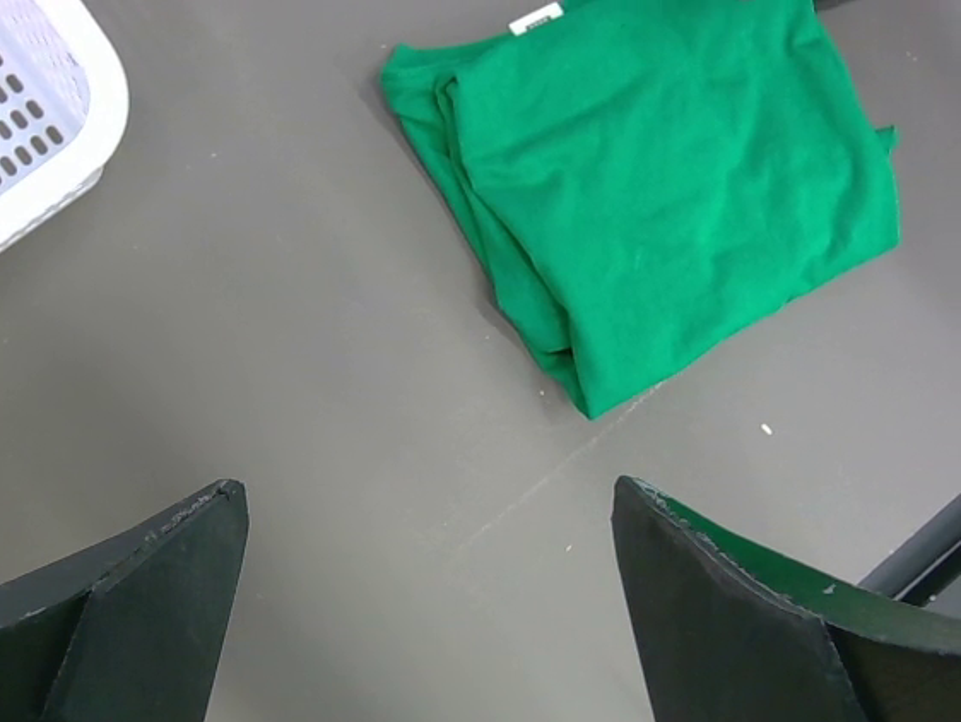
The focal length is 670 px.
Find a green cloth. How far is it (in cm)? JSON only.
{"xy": [655, 168], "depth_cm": 36.3}
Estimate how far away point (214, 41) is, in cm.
36.0
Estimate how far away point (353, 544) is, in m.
0.381
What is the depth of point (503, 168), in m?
0.355
